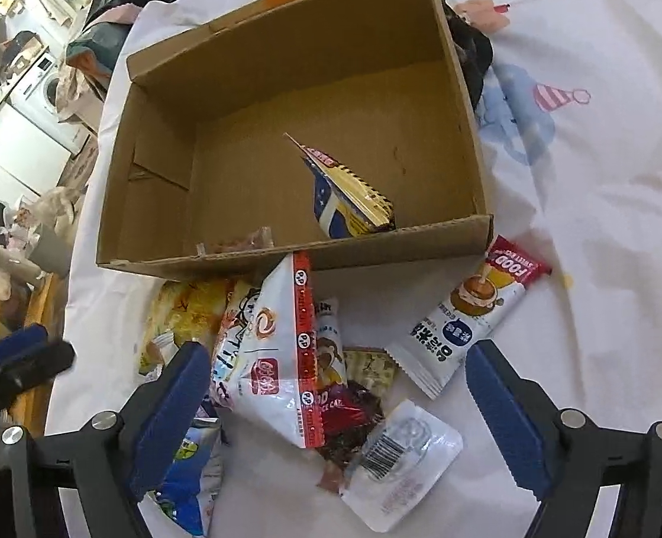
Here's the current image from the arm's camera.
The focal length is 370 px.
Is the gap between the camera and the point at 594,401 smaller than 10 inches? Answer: yes
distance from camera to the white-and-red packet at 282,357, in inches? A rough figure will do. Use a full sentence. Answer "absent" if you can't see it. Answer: Seen from the camera, the white-and-red packet at 282,357 lies at a depth of 7 inches.
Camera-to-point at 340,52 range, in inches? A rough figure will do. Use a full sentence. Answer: The distance from the camera to the point at 340,52 is 10 inches.
